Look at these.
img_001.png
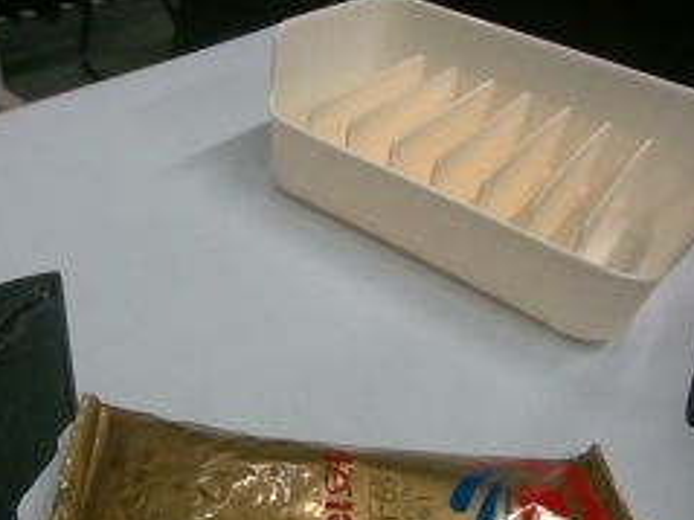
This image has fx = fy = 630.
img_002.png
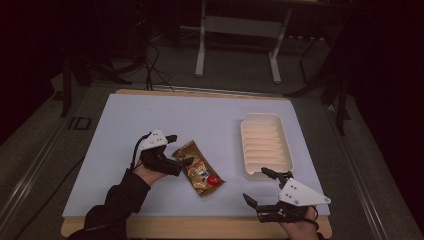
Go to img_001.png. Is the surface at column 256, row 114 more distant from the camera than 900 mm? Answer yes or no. No
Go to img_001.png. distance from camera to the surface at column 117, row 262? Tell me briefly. Its depth is about 310 mm.
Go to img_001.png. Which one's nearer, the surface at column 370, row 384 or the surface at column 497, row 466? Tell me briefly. I'd say the surface at column 497, row 466.
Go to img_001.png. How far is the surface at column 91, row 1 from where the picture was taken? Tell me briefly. Its depth is about 2279 mm.
